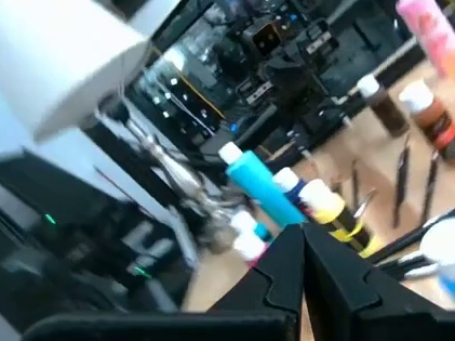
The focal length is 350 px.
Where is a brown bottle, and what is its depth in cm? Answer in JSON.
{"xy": [430, 115], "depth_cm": 35.8}
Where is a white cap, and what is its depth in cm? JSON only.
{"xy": [452, 246], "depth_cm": 17.6}
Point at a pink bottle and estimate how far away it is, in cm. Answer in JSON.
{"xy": [420, 12], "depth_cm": 52.0}
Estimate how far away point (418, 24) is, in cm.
53.2
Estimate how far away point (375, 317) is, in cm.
5.4
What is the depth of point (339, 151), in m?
0.642
